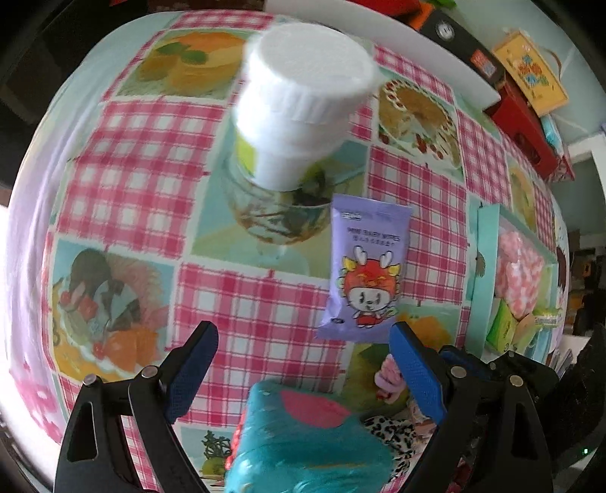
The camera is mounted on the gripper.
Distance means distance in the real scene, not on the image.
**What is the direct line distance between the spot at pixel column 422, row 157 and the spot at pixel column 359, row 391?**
I get 215 millimetres.

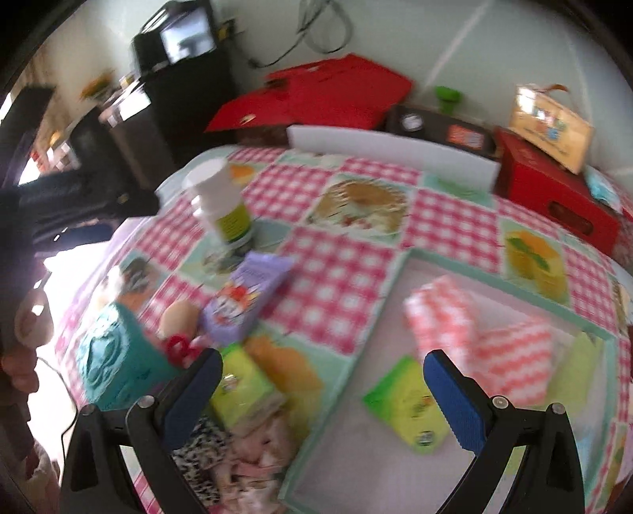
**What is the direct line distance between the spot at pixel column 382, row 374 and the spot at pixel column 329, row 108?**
I get 437 millimetres.

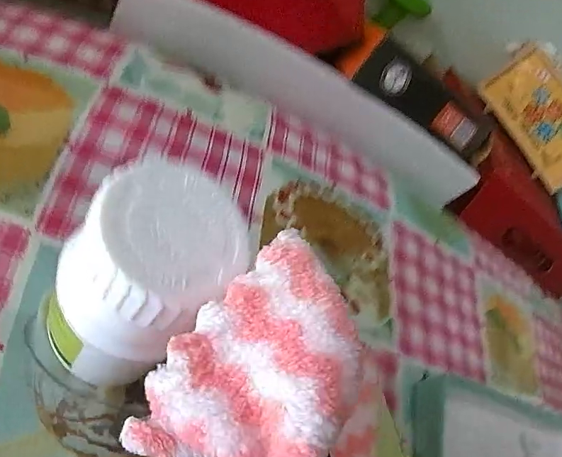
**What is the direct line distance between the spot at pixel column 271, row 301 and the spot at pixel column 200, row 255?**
I get 32 millimetres.

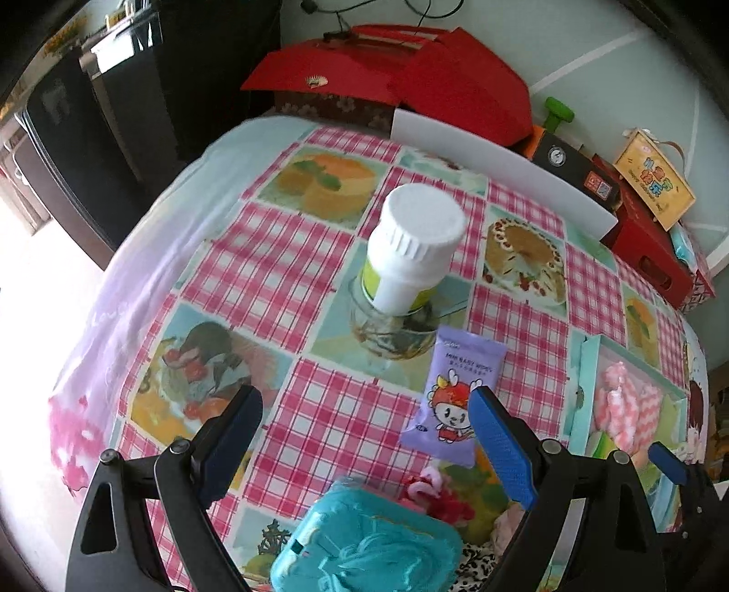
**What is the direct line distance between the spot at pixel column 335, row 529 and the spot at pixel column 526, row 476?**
I get 85 millimetres.

